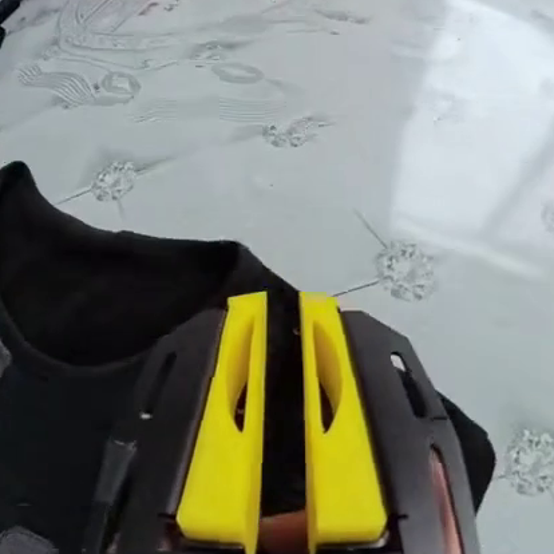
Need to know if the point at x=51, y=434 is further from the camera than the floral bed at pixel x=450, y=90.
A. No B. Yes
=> A.
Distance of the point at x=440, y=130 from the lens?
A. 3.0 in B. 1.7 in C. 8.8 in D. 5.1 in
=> C.
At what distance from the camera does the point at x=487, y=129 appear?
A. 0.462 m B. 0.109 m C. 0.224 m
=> C.
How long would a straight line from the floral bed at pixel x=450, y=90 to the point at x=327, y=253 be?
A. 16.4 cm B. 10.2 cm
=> A.
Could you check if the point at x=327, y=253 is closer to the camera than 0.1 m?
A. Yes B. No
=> B.
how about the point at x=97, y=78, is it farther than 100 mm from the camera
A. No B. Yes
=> B.
